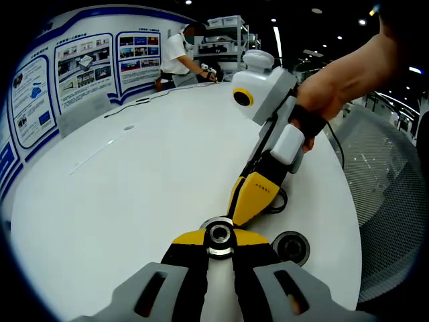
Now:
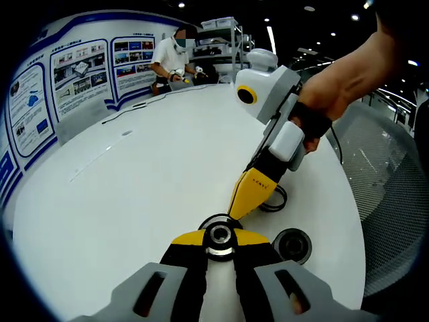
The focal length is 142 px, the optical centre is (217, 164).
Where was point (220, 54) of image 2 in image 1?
[225, 52]
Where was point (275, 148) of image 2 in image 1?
[277, 152]
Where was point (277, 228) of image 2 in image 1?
[276, 230]
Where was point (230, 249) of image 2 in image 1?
[229, 249]
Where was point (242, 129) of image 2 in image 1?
[245, 128]
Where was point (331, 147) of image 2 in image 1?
[333, 150]
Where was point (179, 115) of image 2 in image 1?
[183, 112]
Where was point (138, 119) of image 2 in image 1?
[141, 114]
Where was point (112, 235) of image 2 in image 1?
[111, 230]
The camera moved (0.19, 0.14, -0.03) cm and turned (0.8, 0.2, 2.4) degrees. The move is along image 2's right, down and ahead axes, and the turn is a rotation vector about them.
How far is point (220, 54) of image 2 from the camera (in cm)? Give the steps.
Same point in image 1: (225, 52)
Lens distortion: too large to triangulate
Depth ≈ 180.3 cm
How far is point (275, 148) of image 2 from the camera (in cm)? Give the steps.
Same point in image 1: (277, 152)
Lens distortion: too large to triangulate
Depth ≈ 10.7 cm
